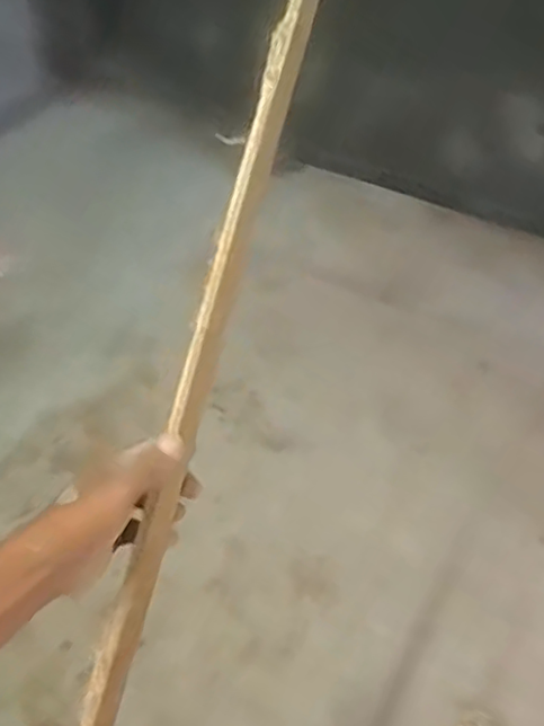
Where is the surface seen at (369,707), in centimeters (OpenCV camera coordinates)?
(19.8, 69.8, 139.8)

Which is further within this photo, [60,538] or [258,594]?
[258,594]

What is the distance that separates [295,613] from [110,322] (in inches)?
34.25

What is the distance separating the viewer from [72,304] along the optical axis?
2.137 meters

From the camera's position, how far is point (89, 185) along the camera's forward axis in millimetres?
2295

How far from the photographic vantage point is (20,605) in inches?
16.80

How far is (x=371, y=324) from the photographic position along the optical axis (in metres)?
2.356

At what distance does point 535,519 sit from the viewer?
183.6cm

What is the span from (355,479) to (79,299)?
3.274 feet

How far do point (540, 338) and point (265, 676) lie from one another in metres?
1.472

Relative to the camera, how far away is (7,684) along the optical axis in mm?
1285

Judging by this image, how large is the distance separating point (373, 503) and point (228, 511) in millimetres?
392

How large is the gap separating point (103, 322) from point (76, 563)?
1442 mm

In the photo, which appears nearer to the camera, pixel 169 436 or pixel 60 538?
pixel 60 538

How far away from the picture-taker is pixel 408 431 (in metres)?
2.016

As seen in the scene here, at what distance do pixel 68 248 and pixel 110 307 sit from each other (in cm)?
54.3

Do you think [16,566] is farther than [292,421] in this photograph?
No

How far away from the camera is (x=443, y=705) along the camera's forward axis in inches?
54.81

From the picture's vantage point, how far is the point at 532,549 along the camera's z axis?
177.7 centimetres

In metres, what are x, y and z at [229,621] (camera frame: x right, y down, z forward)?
(-0.092, 0.552, 1.463)

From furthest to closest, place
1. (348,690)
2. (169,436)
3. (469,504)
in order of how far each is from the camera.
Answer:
(469,504) → (348,690) → (169,436)

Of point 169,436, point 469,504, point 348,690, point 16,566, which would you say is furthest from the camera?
point 469,504

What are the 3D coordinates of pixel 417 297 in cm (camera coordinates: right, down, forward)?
(48.9, -22.0, 245.5)
